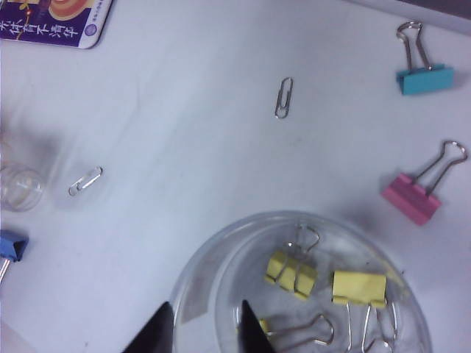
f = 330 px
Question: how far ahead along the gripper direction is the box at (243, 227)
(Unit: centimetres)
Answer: 9.4 cm

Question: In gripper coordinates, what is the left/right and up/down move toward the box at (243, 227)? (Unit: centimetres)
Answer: 0.9 cm to the right and 5.1 cm down

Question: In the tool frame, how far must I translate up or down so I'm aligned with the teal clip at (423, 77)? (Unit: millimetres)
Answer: 31 mm up

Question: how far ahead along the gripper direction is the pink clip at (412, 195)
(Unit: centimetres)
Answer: 8.5 cm

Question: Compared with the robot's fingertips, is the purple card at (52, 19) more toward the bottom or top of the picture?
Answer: top

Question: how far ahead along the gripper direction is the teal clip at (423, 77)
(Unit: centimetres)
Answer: 12.6 cm

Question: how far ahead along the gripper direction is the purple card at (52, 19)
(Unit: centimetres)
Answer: 23.7 cm

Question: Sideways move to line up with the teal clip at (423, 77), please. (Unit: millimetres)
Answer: 107 mm to the right

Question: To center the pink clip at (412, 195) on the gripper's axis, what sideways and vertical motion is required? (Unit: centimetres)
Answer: 9.8 cm to the right and 2.0 cm down

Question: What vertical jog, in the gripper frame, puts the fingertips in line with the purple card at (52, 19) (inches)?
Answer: 1.9 in up

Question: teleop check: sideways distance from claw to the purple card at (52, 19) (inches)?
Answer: 5.9 in to the left

